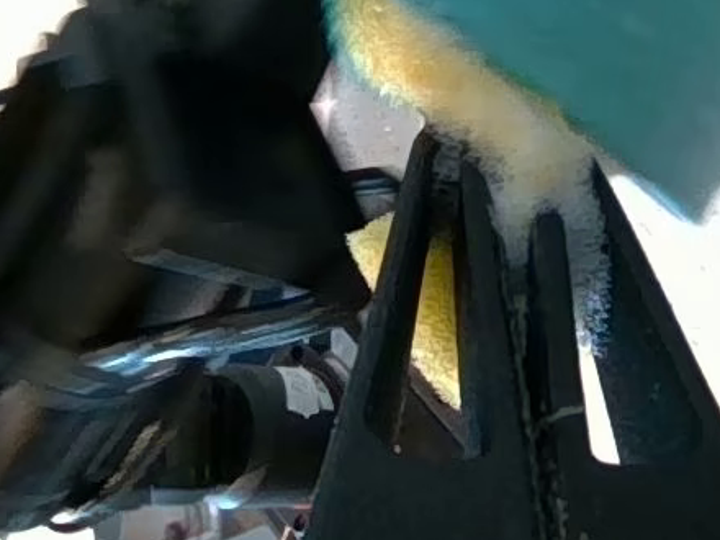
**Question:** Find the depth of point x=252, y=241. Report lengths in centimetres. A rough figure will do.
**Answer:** Approximately 21 centimetres.

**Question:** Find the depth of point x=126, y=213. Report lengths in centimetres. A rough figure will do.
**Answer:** The depth is 21 centimetres.

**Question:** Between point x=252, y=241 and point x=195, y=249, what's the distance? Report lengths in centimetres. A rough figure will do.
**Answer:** Close to 1 centimetre.

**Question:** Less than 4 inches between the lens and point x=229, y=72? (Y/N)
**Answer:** N

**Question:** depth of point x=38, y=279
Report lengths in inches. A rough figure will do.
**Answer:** Its depth is about 9 inches.

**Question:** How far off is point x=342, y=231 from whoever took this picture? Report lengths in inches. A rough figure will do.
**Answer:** Estimated at 9 inches.

